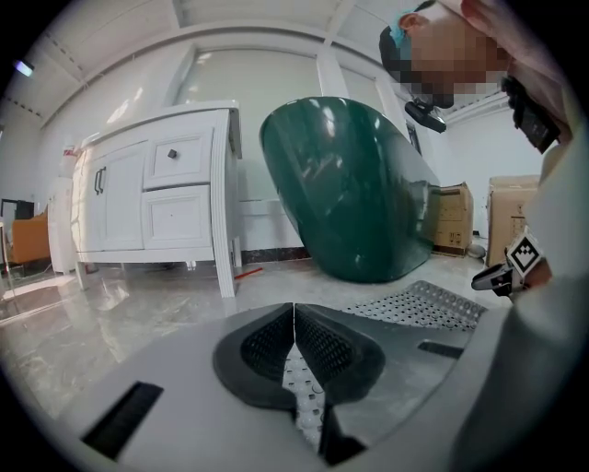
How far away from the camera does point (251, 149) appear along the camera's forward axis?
3.366 feet

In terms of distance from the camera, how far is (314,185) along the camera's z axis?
1.536ft

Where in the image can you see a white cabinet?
(157,198)

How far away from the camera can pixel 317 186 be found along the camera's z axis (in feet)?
1.520

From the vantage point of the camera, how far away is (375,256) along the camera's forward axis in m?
0.482

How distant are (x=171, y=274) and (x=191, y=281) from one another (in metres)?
0.254

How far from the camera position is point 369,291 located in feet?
1.528

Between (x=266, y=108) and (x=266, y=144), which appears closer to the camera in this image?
(x=266, y=144)

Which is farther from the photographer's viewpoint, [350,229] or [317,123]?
[350,229]

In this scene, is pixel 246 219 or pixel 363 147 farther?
pixel 246 219

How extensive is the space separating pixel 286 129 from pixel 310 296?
1.927 feet

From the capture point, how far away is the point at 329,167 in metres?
0.410

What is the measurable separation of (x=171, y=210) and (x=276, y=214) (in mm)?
636

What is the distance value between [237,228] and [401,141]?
94.4 cm

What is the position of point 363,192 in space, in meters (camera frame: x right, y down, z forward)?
(0.225, -0.137, 0.405)

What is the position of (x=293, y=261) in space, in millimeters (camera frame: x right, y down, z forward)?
(2, 179, 955)

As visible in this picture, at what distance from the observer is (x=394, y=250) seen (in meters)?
0.471

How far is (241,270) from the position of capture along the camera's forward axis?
0.783m
